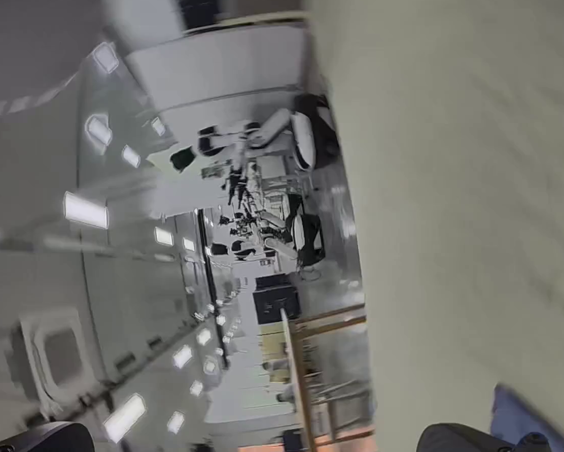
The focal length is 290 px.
pixel (336, 61) z-depth	83.2 centimetres
Euclidean distance pixel (336, 61) to pixel (390, 235)	56.2 centimetres
pixel (456, 308) depth value	47.3 centimetres
dist pixel (479, 400) to pixel (456, 308)	18.2 centimetres
farther target (pixel (390, 235), pixel (479, 400))	pixel (390, 235)
